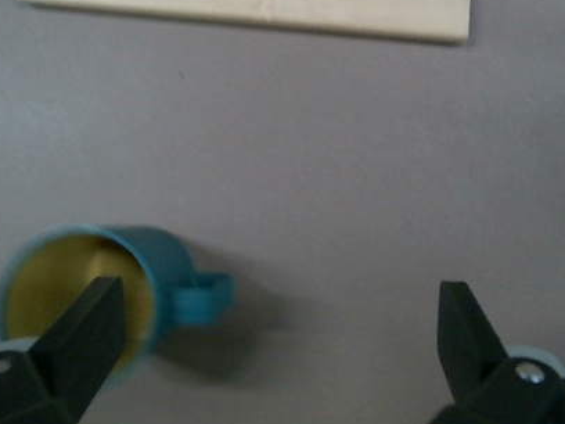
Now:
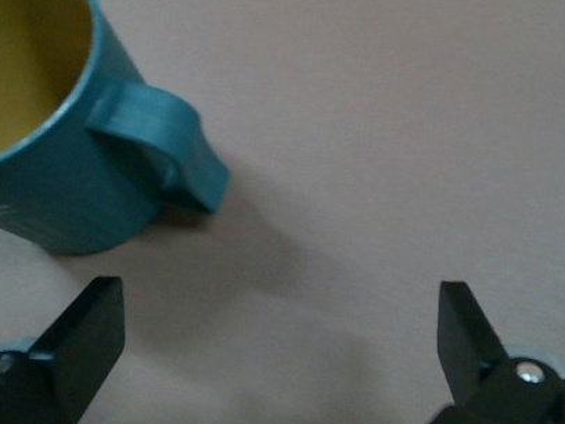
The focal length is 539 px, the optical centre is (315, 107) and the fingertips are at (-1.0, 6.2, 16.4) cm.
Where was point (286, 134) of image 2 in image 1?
[254, 224]
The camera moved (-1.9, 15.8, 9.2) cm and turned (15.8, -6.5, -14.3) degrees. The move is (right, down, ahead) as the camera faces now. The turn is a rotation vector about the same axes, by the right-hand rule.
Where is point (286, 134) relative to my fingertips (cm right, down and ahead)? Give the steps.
Same point in image 1: (254, 224)
Lens distortion: small
Without the rotation = (254, 224) rotated by (-15.8, 6.5, 14.3) degrees = (263, 377)
Parallax in y = 377 - 134 = 243 px
Pixels from centre = 377 - 107 = 270 px
Depth = (focal length * move down - pixels from centre * move ahead) / parallax = (539 * 15.8 - 270 * 9.2) / 243 = (8516.2 - 2484) / 243 = 6032.2 / 243 = 24.8 cm
Right of the camera = (x - centre x) * depth / focal length = (286 - 315) * 24.8 / 539 = -1.3 cm
Down from the camera = (y - centre y) * depth / focal length = (134 - 107) * 24.8 / 539 = 1.2 cm
Offset = (right, down, depth) - fingertips = (-1.3, 1.2, 24.8) - (-1.0, 6.2, 16.4) = (-0.3, -5.0, 8.4) cm
Would closing now pinch that exact spot? no
